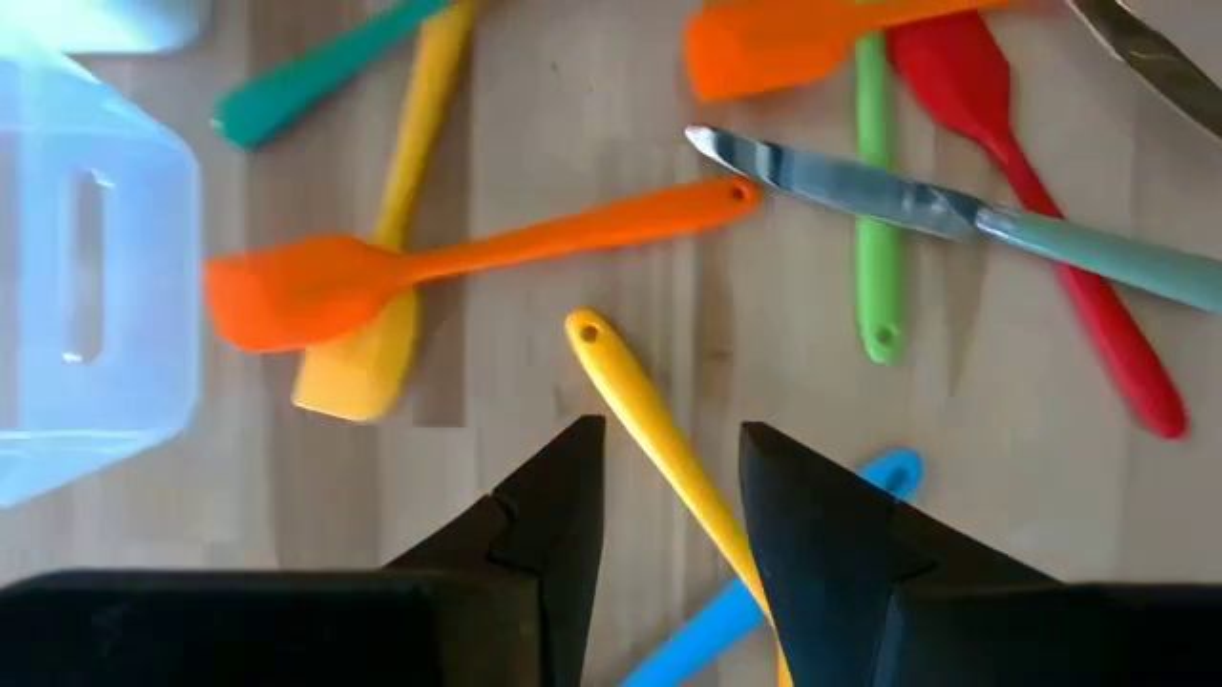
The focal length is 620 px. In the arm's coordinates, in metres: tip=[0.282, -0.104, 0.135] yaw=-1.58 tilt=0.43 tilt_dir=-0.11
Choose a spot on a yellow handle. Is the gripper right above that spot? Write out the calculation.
Yellow handle: at (659, 449)
Spot straight below the gripper: (629, 426)
Error right in the image: about 0.011 m
Error up in the image: about -0.009 m
Image right, in the arm's axes = (cos(yaw), sin(yaw)) = (cos(-1.58), sin(-1.58)) = (-0.009, -1.000)
Image up, in the arm's axes = (-sin(yaw), cos(yaw)) = (1.000, -0.009)
Move = error right * image right + error up * image up = 0.011 * (-0.009, -1.000) + (-0.009) * (1.000, -0.009) = (-0.009, -0.011) m
Goal = tip + move = (0.282, -0.104) + (-0.009, -0.011) = (0.273, -0.115) m
Distance to move = sqrt((-0.009)^2 + (-0.011)^2) = 0.014 m
Lined up (within 0.02 m)? 0.014 < 0.02, so yes
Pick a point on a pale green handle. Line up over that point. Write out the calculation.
Pale green handle: at (1098, 254)
Spot straight below the gripper: (629, 426)
Error right in the image: about 0.177 m
Error up in the image: about 0.064 m
Image right, in the arm's axes = (cos(yaw), sin(yaw)) = (cos(-1.58), sin(-1.58)) = (-0.009, -1.000)
Image up, in the arm's axes = (-sin(yaw), cos(yaw)) = (1.000, -0.009)
Move = error right * image right + error up * image up = 0.177 * (-0.009, -1.000) + 0.064 * (1.000, -0.009) = (0.062, -0.178) m
Goal = tip + move = (0.282, -0.104) + (0.062, -0.178) = (0.344, -0.282) m
Distance to move = sqrt(0.062^2 + (-0.178)^2) = 0.188 m
Already lined up (within 0.02 m)? 0.188 >= 0.02, so no
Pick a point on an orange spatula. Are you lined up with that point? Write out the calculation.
Orange spatula: at (382, 268)
Spot straight below the gripper: (629, 426)
Error right in the image: about -0.091 m
Error up in the image: about 0.058 m
Image right, in the arm's axes = (cos(yaw), sin(yaw)) = (cos(-1.58), sin(-1.58)) = (-0.009, -1.000)
Image up, in the arm's axes = (-sin(yaw), cos(yaw)) = (1.000, -0.009)
Move = error right * image right + error up * image up = -0.091 * (-0.009, -1.000) + 0.058 * (1.000, -0.009) = (0.059, 0.090) m
Goal = tip + move = (0.282, -0.104) + (0.059, 0.090) = (0.341, -0.014) m
Distance to move = sqrt(0.059^2 + 0.090^2) = 0.108 m
Lined up (within 0.02 m)? 0.108 >= 0.02, so no
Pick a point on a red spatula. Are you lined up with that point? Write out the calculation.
Red spatula: at (1030, 191)
Spot straight below the gripper: (629, 426)
Error right in the image: about 0.158 m
Error up in the image: about 0.090 m
Image right, in the arm's axes = (cos(yaw), sin(yaw)) = (cos(-1.58), sin(-1.58)) = (-0.009, -1.000)
Image up, in the arm's axes = (-sin(yaw), cos(yaw)) = (1.000, -0.009)
Move = error right * image right + error up * image up = 0.158 * (-0.009, -1.000) + 0.090 * (1.000, -0.009) = (0.089, -0.159) m
Goal = tip + move = (0.282, -0.104) + (0.089, -0.159) = (0.371, -0.263) m
Distance to move = sqrt(0.089^2 + (-0.159)^2) = 0.182 m
Lined up (within 0.02 m)? 0.182 >= 0.02, so no
